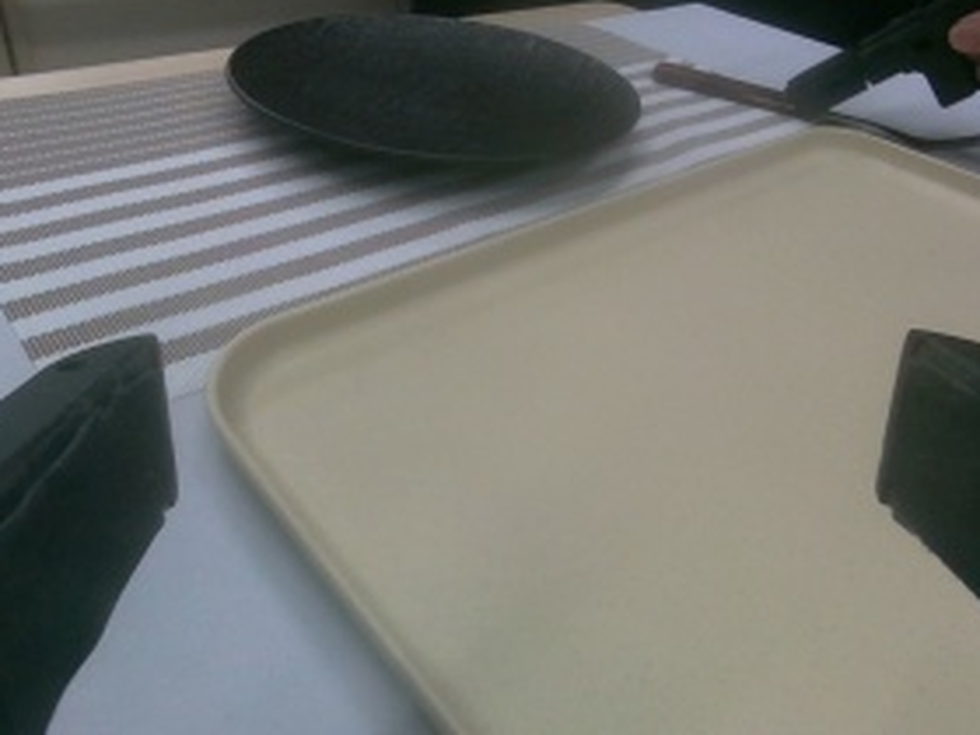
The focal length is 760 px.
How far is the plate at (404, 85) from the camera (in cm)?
37.4
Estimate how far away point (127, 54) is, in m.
1.48
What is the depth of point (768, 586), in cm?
18.1
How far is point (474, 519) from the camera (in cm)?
18.9
